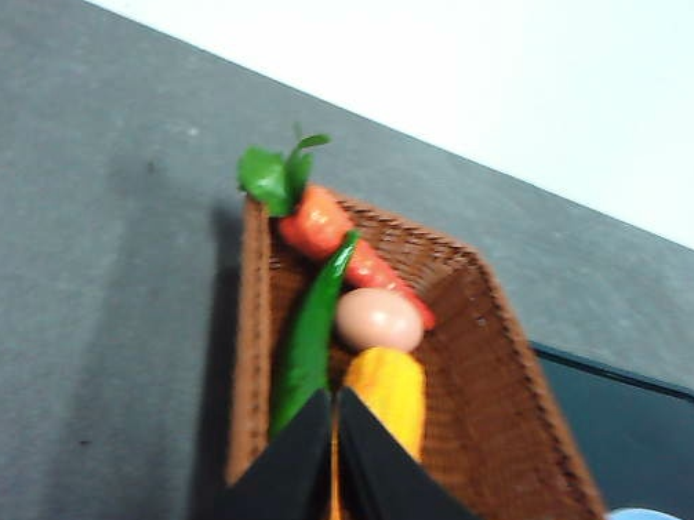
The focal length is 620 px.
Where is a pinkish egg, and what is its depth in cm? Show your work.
Pixel: (374, 316)
Edge pixels: (335, 320), (421, 320)
Apparent span = 421 - 335 = 86 px
True span ≈ 5.6 cm
Distance = focal length × true span / apparent span = 620 × 5.6 / 86 = 40.4 cm
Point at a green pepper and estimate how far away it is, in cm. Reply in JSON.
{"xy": [301, 377], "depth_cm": 32.5}
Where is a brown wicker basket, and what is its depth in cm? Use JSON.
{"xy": [500, 450], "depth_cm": 37.0}
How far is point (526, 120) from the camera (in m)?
0.862
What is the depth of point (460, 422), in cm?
40.2
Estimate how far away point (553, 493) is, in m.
0.335
